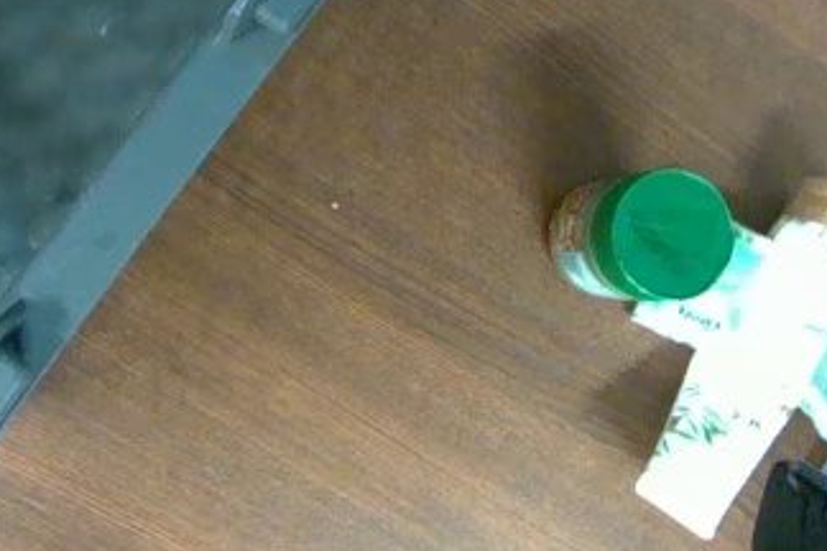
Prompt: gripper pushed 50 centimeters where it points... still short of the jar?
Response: No.

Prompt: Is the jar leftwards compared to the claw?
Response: No.

